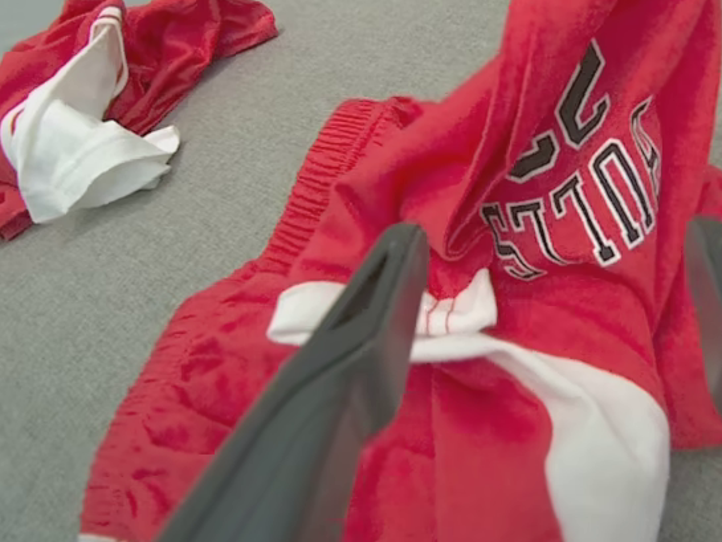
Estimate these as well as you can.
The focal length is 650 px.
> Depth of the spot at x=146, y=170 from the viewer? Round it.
It's about 14 in away.
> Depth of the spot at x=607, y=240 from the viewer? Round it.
It's about 6 in away.
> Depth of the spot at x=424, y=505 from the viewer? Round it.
It's about 6 in away.
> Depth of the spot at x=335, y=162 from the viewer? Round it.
It's about 9 in away.
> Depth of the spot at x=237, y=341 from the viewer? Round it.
It's about 8 in away.
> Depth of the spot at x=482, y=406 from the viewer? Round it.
It's about 6 in away.
